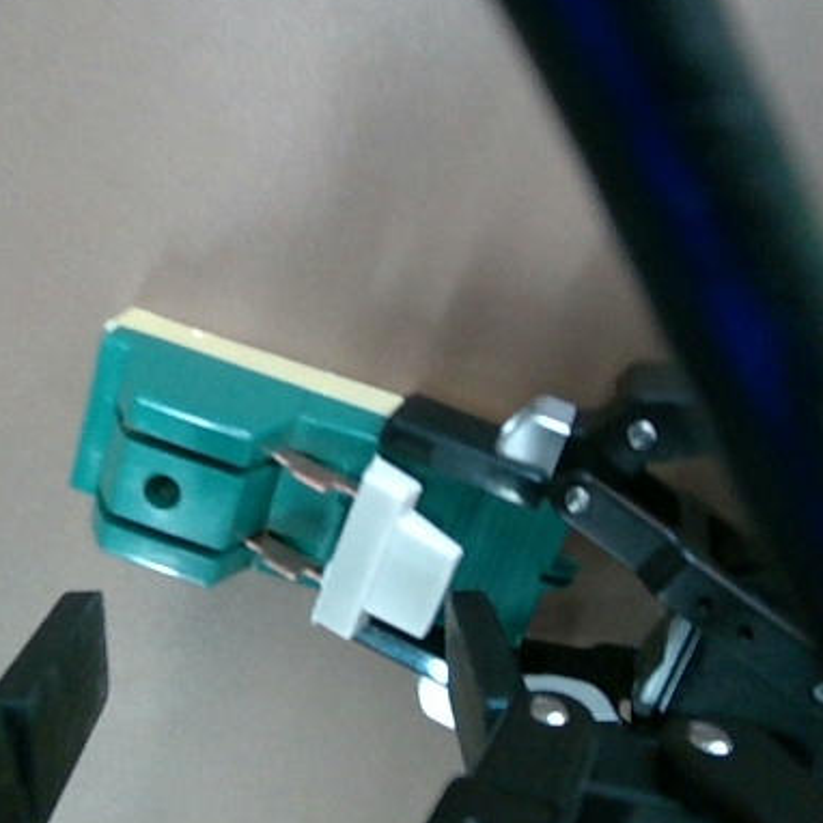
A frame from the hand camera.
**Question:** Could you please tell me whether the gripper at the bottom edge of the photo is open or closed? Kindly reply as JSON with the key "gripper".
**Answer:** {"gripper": "open"}

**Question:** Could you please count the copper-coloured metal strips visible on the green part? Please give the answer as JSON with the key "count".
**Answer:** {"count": 2}

**Question:** How far left/right must the TCP travel to sit in line with the white slider at (388,548)?
**Answer:** 2.4cm right.

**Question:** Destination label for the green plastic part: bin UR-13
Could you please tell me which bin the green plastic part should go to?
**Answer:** Bin UR-13

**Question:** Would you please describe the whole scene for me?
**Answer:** A green plastic part with a pale yellow edge, a white plastic piece and copper-coloured metal strips is seen against a plain, light brownish-grey surface. Black mechanical parts with silver screws are next to it on the right, and a thick, dark, blurry bar crosses the upper right corner. Black gripper fingers reach in from the bottom of the view.

